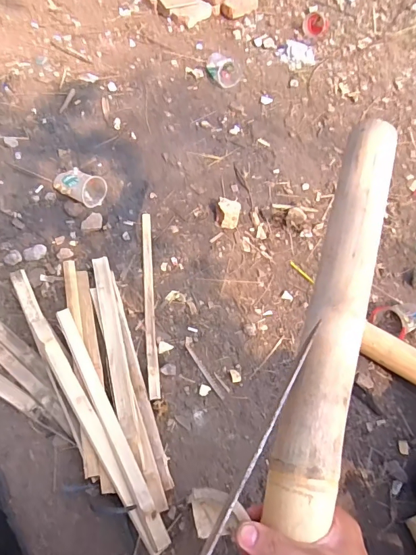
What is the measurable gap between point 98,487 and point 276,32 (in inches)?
74.79

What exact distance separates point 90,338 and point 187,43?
1374 mm

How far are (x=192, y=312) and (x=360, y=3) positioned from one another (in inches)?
77.23

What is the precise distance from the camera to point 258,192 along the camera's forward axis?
126.5 cm

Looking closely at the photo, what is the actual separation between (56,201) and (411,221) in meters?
1.075

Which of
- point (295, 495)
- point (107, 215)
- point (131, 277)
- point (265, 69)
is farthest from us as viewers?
point (265, 69)

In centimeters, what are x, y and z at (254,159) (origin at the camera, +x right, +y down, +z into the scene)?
(15.7, -39.6, 134.3)

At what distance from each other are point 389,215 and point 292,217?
0.305 meters

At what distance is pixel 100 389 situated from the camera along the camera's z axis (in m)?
0.857

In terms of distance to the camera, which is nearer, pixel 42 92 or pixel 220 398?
pixel 220 398

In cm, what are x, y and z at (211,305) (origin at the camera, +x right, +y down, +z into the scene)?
(0.8, 7.2, 102.8)

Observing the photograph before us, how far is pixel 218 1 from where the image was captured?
6.001 feet

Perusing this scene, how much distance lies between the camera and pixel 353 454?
0.860m

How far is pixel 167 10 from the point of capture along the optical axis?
1.823 metres

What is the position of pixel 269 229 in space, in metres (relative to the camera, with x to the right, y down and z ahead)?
(0.182, -0.140, 1.181)

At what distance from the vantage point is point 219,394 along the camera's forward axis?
0.913m

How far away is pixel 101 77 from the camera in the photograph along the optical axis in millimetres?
1534

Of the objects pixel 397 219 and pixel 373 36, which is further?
pixel 373 36

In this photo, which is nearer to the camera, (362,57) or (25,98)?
(25,98)

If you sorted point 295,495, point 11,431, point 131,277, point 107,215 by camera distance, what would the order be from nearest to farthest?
point 295,495, point 11,431, point 131,277, point 107,215

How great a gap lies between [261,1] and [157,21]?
53.7cm

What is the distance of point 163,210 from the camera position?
1.194 metres

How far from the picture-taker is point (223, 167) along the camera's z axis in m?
1.312
